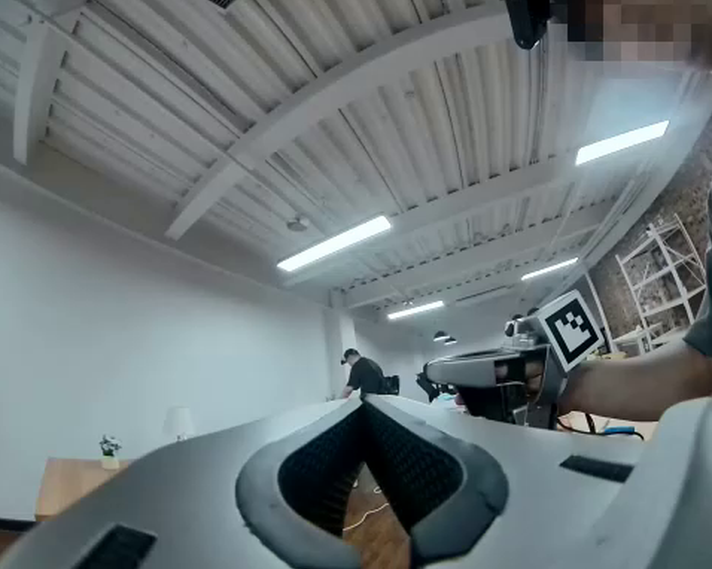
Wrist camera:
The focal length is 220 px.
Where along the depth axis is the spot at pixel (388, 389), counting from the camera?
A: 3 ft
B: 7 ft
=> B: 7 ft
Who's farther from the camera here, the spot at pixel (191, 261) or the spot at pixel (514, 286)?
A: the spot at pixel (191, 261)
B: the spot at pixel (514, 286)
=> B: the spot at pixel (514, 286)
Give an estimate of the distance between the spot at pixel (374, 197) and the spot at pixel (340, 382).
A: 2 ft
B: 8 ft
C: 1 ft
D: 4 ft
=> B: 8 ft
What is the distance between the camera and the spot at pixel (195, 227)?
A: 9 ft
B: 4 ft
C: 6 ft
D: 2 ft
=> C: 6 ft
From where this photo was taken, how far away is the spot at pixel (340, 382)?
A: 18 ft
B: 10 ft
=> B: 10 ft
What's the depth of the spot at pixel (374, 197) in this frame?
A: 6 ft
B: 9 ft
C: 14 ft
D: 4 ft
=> A: 6 ft
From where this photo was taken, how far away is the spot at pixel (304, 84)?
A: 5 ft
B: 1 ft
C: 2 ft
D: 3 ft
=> D: 3 ft
